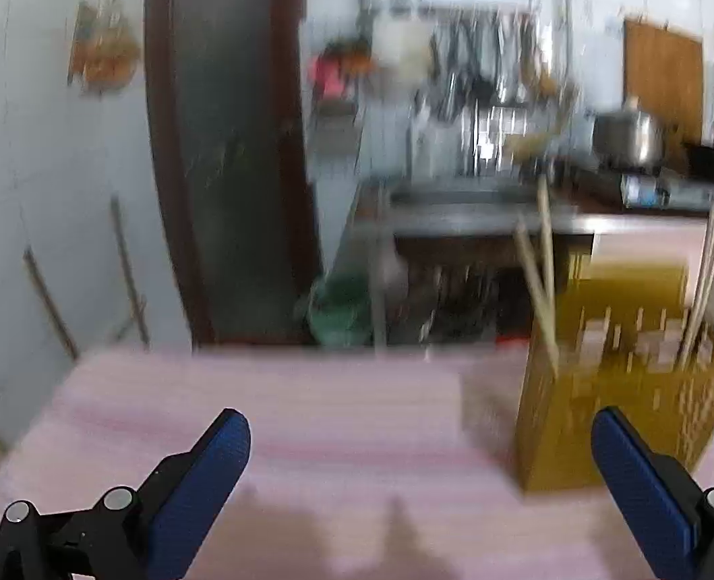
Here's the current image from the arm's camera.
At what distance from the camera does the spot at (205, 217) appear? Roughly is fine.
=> ~1.60 meters
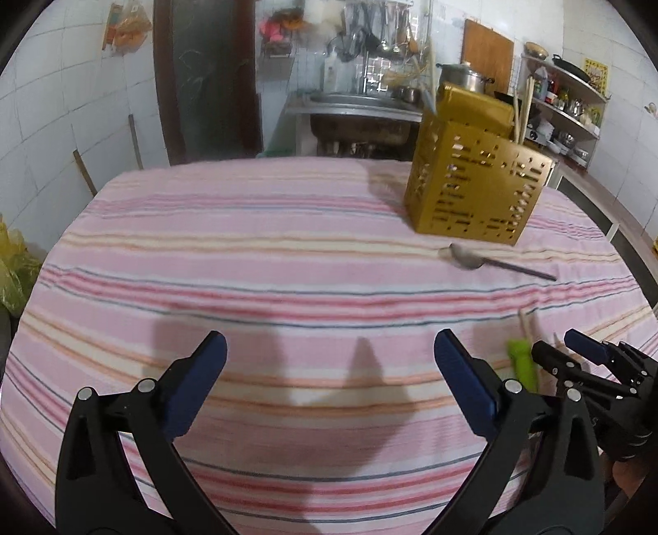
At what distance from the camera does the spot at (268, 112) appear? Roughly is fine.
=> ~1.26 meters
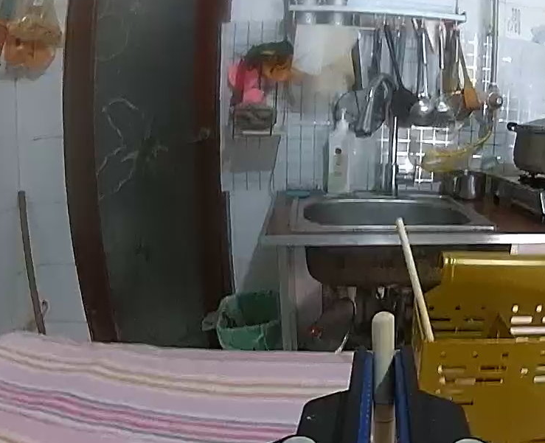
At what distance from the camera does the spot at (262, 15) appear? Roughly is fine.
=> ~1.48 meters
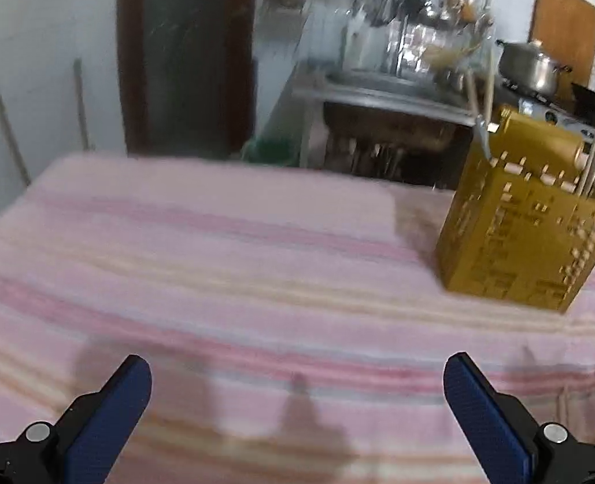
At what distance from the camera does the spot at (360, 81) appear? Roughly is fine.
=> ~1.09 meters
